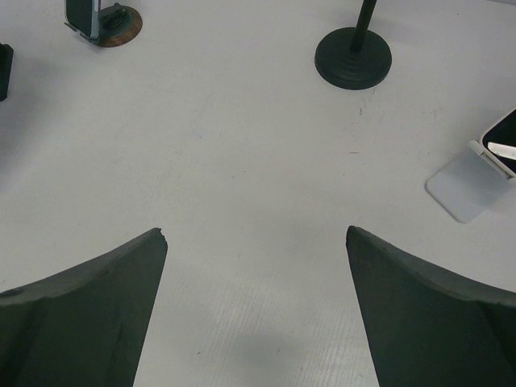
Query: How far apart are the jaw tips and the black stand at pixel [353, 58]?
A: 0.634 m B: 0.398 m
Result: B
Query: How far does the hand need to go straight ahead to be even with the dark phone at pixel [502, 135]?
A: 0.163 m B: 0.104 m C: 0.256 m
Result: A
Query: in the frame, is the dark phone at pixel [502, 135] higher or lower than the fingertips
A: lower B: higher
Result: B
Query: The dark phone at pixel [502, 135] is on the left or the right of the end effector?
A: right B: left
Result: A
